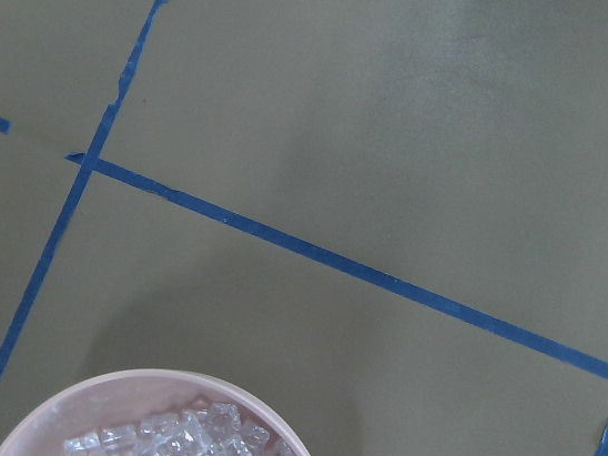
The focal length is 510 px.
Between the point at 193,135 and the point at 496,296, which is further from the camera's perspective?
the point at 193,135

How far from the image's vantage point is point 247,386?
1.171 ft

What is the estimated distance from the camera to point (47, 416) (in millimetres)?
280

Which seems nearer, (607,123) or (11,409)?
(607,123)

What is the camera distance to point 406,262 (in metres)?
0.35

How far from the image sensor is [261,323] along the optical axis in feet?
1.18

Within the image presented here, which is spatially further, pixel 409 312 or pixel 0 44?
pixel 0 44

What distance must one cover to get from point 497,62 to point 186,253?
0.26 m

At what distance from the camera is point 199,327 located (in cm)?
36.4

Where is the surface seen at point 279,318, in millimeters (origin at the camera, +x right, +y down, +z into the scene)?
(-17, 64, 359)

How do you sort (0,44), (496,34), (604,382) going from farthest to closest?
(0,44)
(496,34)
(604,382)

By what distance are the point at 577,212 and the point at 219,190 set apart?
0.25 metres

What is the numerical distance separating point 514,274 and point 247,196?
0.628 ft

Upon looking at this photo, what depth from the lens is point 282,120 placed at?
37.2 cm

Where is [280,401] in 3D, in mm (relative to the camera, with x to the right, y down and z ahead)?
(-16, 119, 354)

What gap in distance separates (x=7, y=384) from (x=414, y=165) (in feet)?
1.09

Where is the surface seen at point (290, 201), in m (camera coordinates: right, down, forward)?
(-0.010, -0.019, 0.366)

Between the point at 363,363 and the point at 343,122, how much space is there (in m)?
0.17

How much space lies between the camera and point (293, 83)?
37.4cm

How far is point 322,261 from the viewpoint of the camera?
14.19 inches

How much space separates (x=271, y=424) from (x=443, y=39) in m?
0.28

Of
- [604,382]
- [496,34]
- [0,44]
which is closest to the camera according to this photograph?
[604,382]

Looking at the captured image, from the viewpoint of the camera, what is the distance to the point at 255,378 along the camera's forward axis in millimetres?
357
